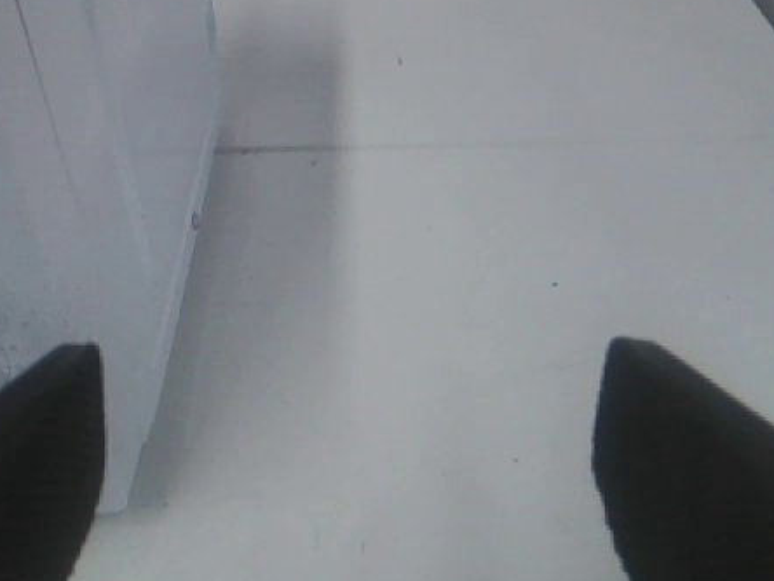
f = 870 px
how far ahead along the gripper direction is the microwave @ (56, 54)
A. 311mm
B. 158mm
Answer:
B.
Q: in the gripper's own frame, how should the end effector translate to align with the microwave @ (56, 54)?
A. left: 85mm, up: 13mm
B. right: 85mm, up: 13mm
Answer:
A.
